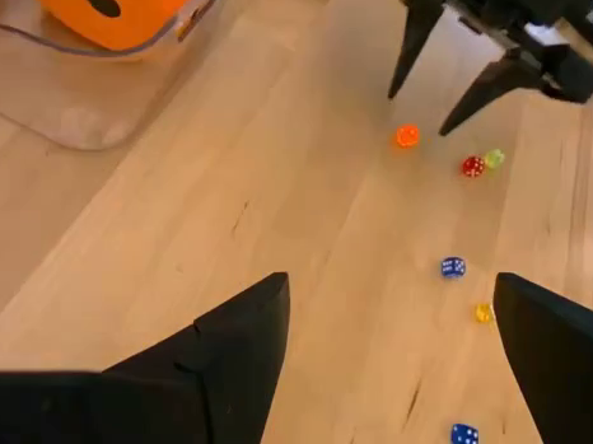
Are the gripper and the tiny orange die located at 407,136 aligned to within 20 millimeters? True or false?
False
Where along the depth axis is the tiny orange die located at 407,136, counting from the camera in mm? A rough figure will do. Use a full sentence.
The estimated depth of the tiny orange die located at 407,136 from the camera is 410 millimeters.
